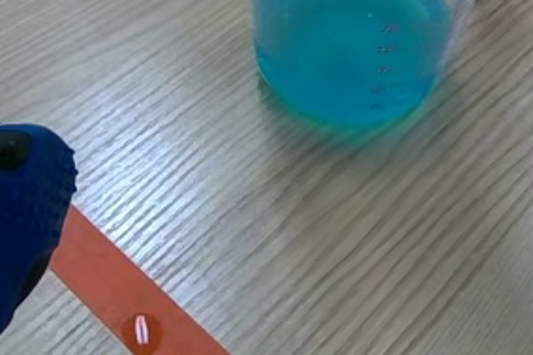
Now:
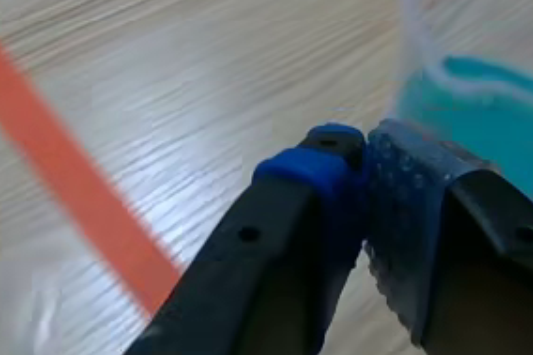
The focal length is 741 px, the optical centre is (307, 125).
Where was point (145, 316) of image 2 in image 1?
hidden
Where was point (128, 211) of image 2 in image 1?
out of view
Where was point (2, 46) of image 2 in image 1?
out of view
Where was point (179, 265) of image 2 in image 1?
hidden
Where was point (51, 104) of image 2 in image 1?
out of view
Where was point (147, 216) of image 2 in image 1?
hidden
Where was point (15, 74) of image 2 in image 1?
out of view
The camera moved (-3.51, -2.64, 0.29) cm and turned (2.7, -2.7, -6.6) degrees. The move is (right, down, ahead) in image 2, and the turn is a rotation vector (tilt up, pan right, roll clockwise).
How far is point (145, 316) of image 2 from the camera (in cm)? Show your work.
Match in image 1: hidden, so can't triangulate
Depth ≈ 24.3 cm
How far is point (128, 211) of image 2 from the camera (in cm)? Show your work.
Match in image 1: out of view, so can't triangulate
Depth ≈ 26.9 cm
